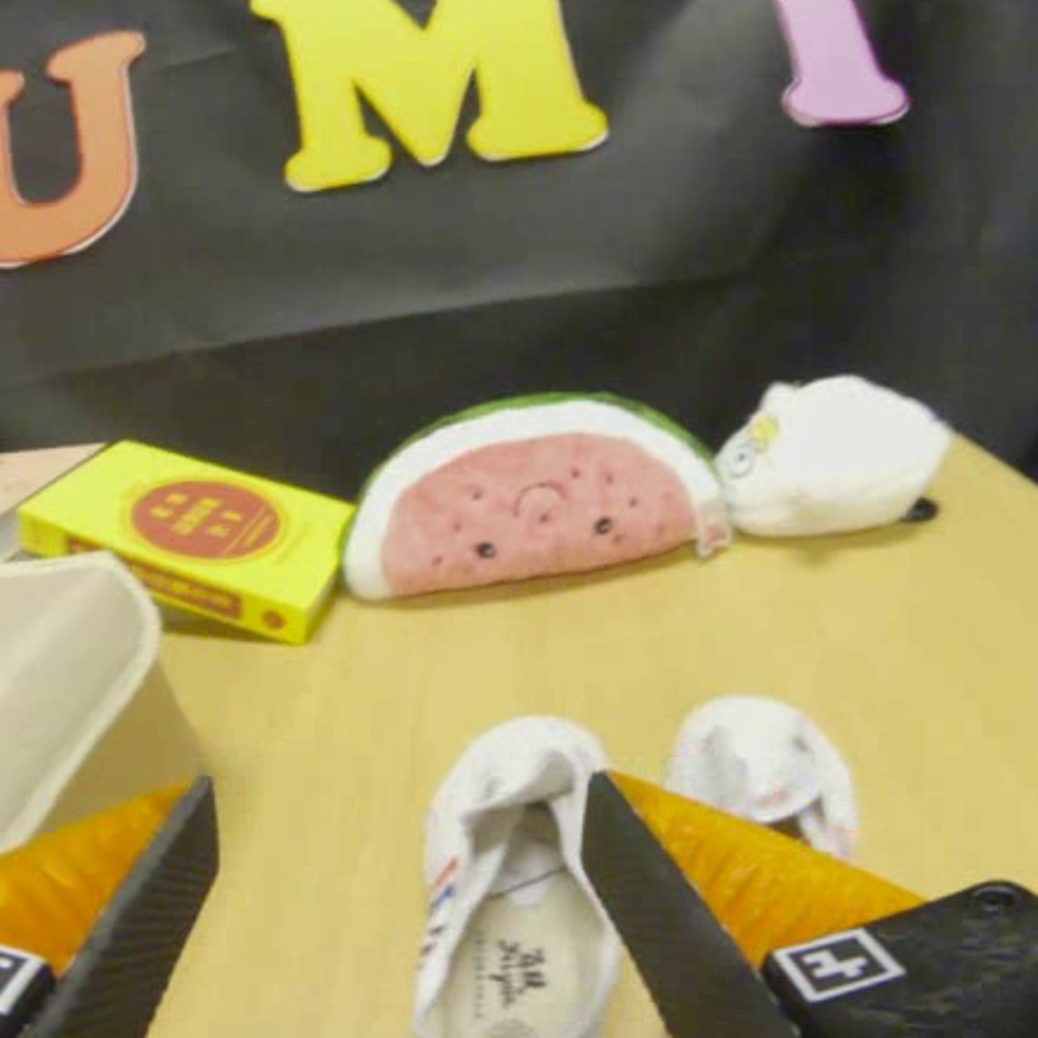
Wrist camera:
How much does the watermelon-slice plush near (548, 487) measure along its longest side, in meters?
0.276
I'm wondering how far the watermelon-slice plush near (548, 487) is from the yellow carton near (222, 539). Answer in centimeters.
26.4
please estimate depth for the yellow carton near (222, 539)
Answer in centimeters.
60.2
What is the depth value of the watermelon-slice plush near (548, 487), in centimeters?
55.1
